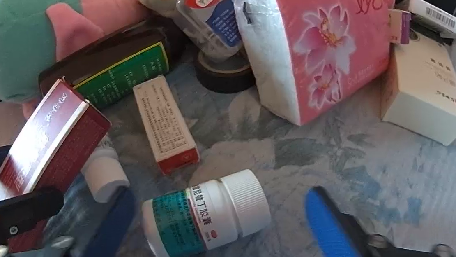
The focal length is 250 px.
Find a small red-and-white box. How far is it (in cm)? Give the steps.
Pixel: (168, 126)
Endpoints: (145, 132), (182, 117)
Apparent span = √((182 - 145)² + (132 - 117)²) = 40 px
Real span ≈ 2.6 cm
Distance from the camera = focal length × real span / apparent span = 250 × 2.6 / 40 = 16.2 cm
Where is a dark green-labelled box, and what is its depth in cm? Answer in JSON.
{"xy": [115, 69], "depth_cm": 16.6}
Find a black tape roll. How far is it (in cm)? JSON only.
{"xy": [222, 76], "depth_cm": 18.5}
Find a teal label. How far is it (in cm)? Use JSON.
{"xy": [178, 226], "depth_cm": 10.6}
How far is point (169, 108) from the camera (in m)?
0.167
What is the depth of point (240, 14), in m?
0.153
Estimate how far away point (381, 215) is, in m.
0.128
